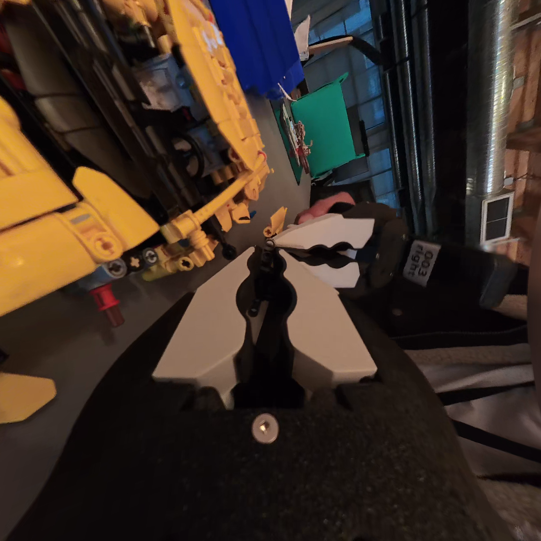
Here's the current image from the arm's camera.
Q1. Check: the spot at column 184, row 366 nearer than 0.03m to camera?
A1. no

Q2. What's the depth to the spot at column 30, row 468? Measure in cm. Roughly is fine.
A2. 7cm

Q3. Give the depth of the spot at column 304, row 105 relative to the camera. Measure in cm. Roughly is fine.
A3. 119cm

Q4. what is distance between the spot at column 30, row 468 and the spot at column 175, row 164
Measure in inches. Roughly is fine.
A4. 4in

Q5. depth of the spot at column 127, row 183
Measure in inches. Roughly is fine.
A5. 3in

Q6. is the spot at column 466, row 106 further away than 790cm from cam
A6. no

